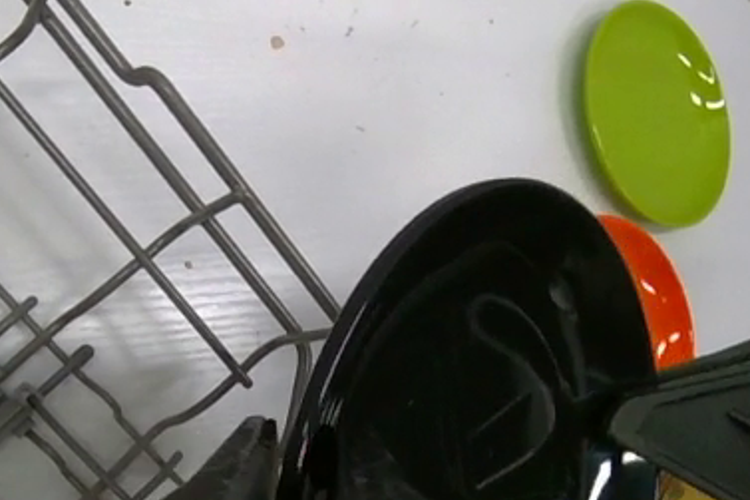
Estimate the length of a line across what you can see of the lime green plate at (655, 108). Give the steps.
Physical size ≈ 15.0 cm
Edges: (635, 0), (676, 225)
Size in the image = sqrt((676 - 635)^2 + (225 - 0)^2) = 229 px
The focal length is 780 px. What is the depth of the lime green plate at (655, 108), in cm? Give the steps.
Distance from the camera = focal length * physical size / size in the image = 780 * 15.0 / 229 = 51.1 cm
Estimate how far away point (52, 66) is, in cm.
31.0
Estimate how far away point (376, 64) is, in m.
0.401
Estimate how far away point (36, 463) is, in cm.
29.3
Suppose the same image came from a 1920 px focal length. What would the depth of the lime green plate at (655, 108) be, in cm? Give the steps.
Distance from the camera = focal length * physical size / size in the image = 1920 * 15.0 / 229 = 125.8 cm
